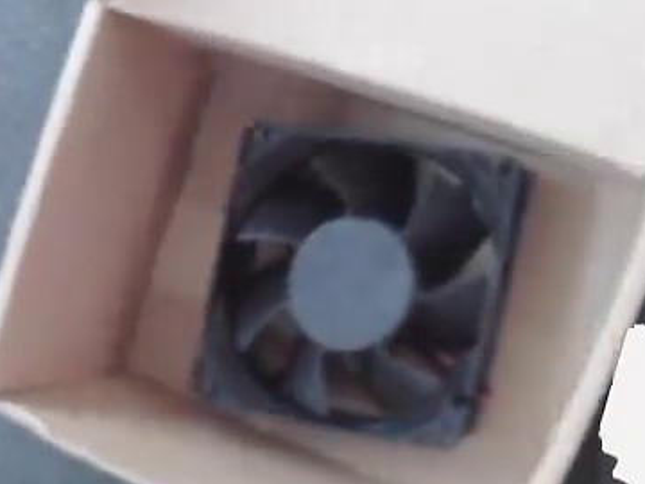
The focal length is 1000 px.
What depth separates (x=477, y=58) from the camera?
236 millimetres

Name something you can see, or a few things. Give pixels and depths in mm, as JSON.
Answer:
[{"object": "box walls", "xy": [74, 239], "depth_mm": 306}, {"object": "cooling fan", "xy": [361, 293], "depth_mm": 314}]

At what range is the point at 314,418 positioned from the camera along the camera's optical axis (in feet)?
1.06

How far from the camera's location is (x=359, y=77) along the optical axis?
24.8 centimetres

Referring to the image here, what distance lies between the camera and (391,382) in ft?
1.05

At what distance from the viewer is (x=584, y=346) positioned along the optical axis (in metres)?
0.32

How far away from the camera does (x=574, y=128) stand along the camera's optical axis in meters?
0.23

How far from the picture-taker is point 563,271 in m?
0.32

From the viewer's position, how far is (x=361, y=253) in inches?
12.37

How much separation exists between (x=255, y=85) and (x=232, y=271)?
6.9cm

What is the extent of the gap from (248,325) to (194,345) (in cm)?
3.6

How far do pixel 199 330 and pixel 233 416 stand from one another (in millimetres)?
34

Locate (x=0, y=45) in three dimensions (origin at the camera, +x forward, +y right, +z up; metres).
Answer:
(0.387, -0.132, 0.081)

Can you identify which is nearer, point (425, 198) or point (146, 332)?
point (425, 198)

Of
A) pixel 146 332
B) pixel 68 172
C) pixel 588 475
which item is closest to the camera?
pixel 68 172

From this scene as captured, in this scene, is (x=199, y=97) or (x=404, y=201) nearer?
(x=404, y=201)

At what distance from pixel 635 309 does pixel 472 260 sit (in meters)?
0.09

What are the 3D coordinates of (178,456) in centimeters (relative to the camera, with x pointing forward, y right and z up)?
(29.5, -4.3, -6.6)
